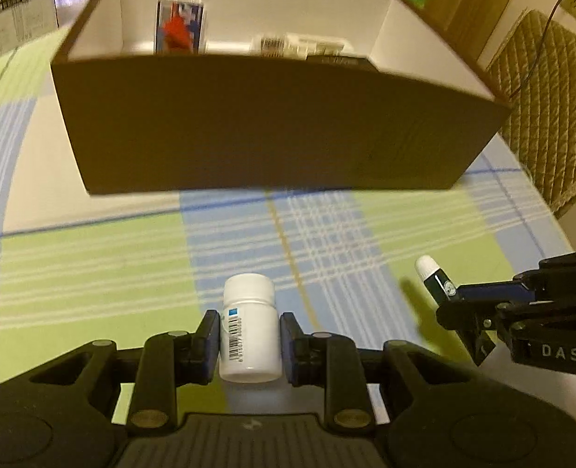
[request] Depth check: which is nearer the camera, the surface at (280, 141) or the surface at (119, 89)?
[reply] The surface at (119, 89).
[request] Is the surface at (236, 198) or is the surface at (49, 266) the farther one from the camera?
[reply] The surface at (236, 198).
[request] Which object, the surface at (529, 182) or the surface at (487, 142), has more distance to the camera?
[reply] The surface at (529, 182).
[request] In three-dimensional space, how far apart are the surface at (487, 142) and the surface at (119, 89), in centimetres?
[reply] 29.7cm.
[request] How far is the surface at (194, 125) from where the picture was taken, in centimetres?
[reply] 20.3cm.
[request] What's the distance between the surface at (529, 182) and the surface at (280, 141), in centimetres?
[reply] 38.5cm.
